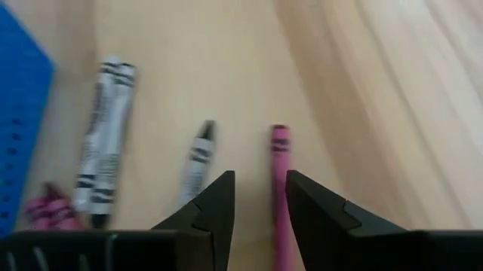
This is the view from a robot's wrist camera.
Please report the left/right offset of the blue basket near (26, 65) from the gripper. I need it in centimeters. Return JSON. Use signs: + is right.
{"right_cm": -11.2}
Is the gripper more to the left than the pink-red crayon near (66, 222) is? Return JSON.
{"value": false}
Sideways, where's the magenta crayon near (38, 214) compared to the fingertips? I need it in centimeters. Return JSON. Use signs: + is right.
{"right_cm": -10.5}
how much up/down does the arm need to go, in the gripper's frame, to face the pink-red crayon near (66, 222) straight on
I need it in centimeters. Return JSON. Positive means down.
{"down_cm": 2.1}
